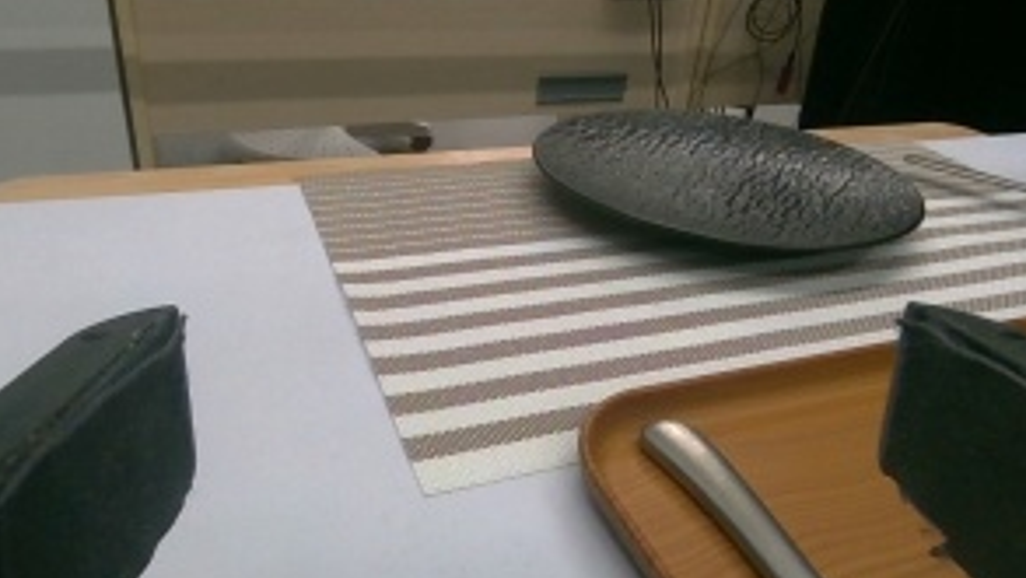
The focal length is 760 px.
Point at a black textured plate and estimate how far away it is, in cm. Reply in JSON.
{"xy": [716, 176], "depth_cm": 44.6}
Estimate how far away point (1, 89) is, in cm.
121.9
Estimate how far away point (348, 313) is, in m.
0.305
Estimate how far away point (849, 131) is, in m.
0.646
